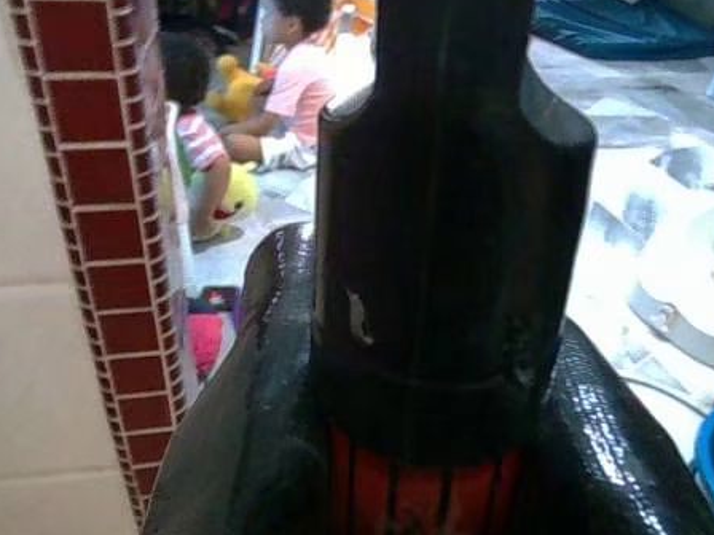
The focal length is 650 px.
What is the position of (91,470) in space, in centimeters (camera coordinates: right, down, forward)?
(-26.3, 20.1, 64.3)

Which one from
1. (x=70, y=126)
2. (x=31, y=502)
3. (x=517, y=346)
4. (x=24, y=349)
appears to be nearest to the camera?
(x=517, y=346)

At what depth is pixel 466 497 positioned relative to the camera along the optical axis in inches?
2.47

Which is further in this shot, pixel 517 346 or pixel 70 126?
pixel 70 126

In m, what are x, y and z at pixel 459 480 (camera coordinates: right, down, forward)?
(0.010, 0.020, 0.061)

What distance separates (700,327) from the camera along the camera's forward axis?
1186mm

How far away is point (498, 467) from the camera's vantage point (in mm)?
62

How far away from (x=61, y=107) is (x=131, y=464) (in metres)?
0.373

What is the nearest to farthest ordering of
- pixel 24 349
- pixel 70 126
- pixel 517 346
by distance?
pixel 517 346
pixel 70 126
pixel 24 349

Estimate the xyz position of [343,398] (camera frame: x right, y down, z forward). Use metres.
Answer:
(-0.001, 0.012, 0.060)

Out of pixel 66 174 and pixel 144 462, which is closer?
pixel 66 174

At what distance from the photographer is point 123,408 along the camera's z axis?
59.1 cm

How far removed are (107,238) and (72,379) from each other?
159 millimetres

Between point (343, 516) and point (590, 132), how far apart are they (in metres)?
0.045

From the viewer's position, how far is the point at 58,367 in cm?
55.4

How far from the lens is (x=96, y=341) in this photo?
54.0 cm

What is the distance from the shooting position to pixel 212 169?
1.349 meters

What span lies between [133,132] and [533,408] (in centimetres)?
43.0

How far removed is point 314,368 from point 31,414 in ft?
1.999

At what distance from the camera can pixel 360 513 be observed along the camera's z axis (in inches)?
2.56

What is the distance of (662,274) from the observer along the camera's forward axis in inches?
51.39

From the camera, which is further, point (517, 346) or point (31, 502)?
point (31, 502)

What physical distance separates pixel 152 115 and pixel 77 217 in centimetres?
9.1
